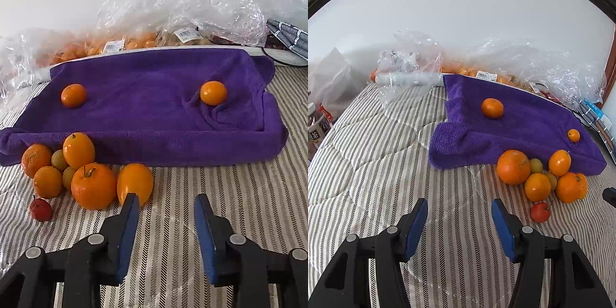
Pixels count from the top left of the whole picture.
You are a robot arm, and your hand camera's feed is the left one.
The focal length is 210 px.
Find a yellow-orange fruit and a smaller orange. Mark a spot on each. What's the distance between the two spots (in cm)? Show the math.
Yellow-orange fruit: pixel (136, 182), depth ≈ 16.9 cm
Smaller orange: pixel (212, 93), depth ≈ 24.2 cm
Gap across the image ≈ 12.3 cm
Depth gap = 24.2 - 16.9 = 7.3 cm
Total distance = sqrt(gap across the image^2 + depth gap^2) = sqrt(12.3^2 + 7.3^2) = 14.3 cm
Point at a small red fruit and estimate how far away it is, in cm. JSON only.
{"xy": [40, 209], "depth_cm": 17.0}
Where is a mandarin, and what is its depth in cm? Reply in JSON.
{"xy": [73, 95], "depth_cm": 28.4}
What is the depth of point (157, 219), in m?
0.170
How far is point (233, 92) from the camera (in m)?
0.269
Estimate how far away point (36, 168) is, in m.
0.197
